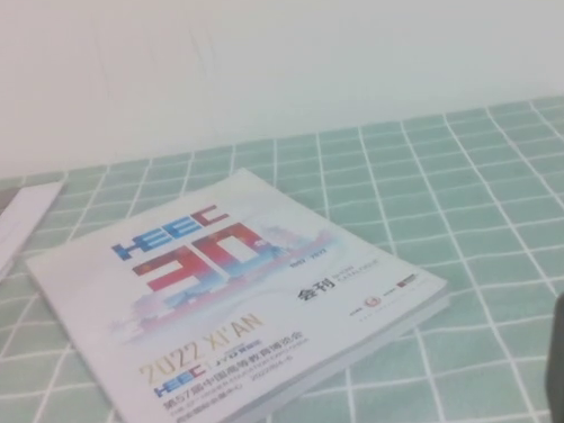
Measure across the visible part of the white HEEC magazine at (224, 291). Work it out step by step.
Actual size ≈ 21.0 cm
Opposite edges: (92, 372), (335, 224)
Size in pixels = √((335 - 92)² + (372 - 224)²) = 285 px
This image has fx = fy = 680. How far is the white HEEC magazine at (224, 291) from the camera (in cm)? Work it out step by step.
Distance = focal length · actual size / size in pixels = 680 · 21.0 / 285 = 50.1 cm
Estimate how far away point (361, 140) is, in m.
0.725
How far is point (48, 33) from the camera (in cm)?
68.2
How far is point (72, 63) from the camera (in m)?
0.701
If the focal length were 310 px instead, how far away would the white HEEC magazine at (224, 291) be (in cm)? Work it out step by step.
Distance = focal length · actual size / size in pixels = 310 · 21.0 / 285 = 22.8 cm
